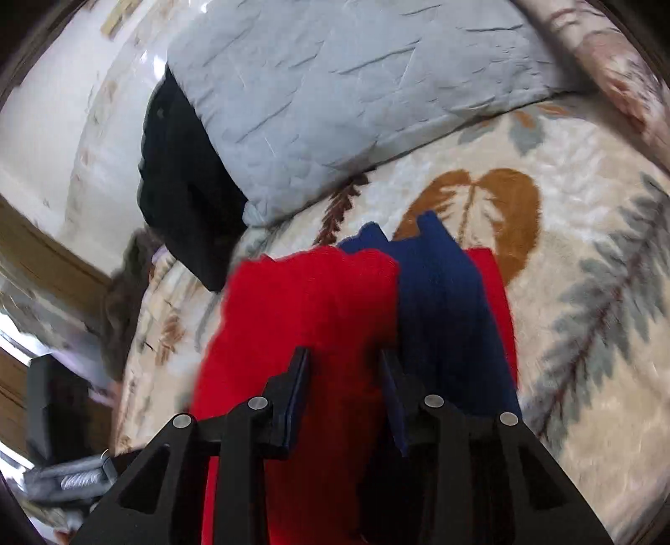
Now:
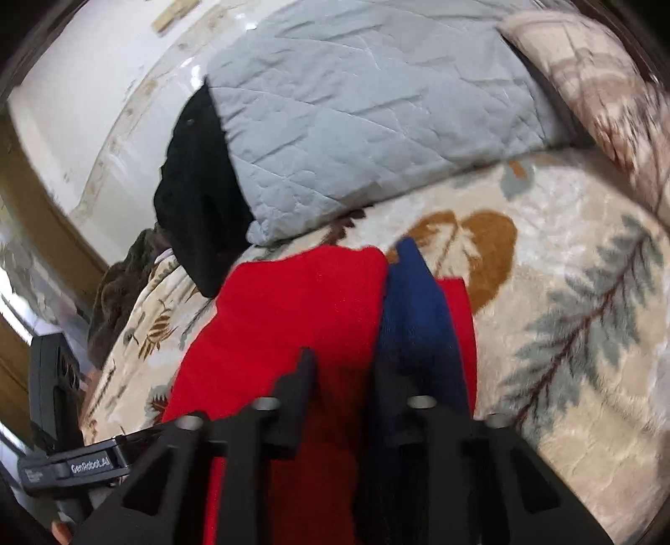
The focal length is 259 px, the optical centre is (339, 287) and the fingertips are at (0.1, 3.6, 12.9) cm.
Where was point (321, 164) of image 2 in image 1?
[313, 132]
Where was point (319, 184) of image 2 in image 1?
[314, 154]
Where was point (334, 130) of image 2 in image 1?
[321, 94]
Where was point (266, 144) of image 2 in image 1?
[248, 121]
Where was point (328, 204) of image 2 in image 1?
[326, 174]
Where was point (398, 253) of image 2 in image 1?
[418, 224]
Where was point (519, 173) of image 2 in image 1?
[528, 124]
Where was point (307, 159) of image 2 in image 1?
[297, 129]
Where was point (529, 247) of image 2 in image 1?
[553, 210]
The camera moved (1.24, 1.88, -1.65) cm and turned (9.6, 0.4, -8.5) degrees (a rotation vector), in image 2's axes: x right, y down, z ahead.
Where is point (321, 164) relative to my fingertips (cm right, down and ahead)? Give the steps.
In image 1: (313, 132)
Lens distortion: too large to triangulate
Depth by eye ≈ 25.9 cm
Right of the camera ≈ -2.0 cm
Down from the camera ≈ -13.3 cm
Offset = (right, down, depth) - fingertips = (-2.0, -13.3, 25.9) - (0.1, 3.6, 12.9) = (-2.1, -16.9, 13.0) cm
Between the fingers? no
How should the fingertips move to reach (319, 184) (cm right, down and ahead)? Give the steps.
In image 1: (314, 154)
Lens distortion: too large to triangulate
Depth by eye ≈ 26.9 cm
Right of the camera ≈ -2.3 cm
Down from the camera ≈ -11.3 cm
Offset = (right, down, depth) - fingertips = (-2.3, -11.3, 26.9) - (0.1, 3.6, 12.9) = (-2.4, -14.9, 14.0) cm
Between the fingers? no
